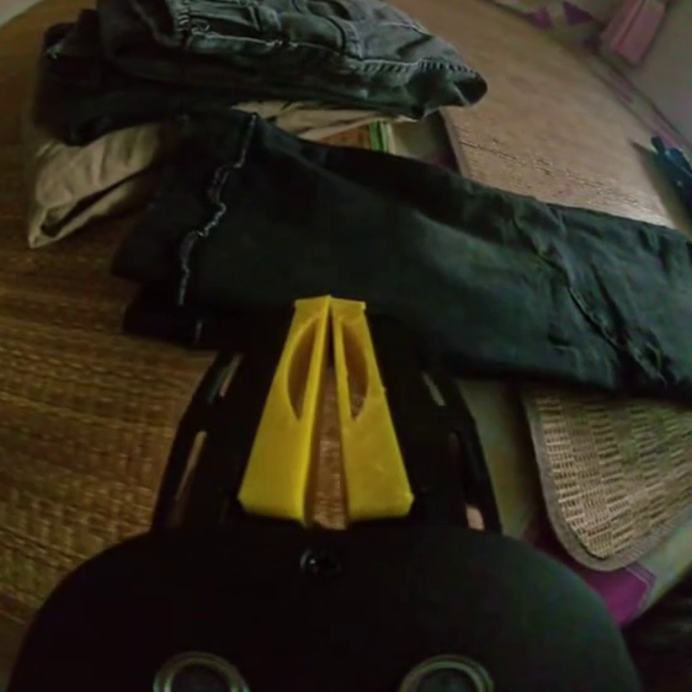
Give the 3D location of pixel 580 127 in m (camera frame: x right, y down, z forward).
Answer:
(0.552, -0.481, 0.586)

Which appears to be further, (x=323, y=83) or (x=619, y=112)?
(x=619, y=112)

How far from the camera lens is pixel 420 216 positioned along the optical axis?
309 millimetres

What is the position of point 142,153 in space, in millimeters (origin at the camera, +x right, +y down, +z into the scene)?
(-174, -158, 233)

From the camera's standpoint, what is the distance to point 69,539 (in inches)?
6.28

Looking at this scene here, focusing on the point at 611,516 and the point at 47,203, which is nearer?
the point at 47,203

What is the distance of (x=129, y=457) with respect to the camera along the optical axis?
0.190 meters

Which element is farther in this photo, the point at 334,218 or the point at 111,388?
the point at 334,218

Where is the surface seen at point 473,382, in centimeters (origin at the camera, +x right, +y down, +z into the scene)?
(11.2, 3.4, 29.5)

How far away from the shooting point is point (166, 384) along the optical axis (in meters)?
0.213

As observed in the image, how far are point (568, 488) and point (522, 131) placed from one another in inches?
21.96

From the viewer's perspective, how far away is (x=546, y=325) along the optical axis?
1.009ft

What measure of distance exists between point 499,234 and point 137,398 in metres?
0.360

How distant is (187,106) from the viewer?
9.47 inches

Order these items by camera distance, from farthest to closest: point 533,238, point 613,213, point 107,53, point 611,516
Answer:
point 613,213, point 533,238, point 611,516, point 107,53

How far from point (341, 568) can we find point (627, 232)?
0.626 m

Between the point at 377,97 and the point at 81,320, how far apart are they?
0.366 m

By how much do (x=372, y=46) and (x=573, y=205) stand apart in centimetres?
37.8

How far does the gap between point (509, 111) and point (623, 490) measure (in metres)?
0.629

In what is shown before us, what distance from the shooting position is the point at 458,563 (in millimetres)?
51

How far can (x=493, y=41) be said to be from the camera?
750mm

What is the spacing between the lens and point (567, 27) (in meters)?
1.280

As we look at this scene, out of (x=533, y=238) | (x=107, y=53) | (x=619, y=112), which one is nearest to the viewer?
(x=107, y=53)
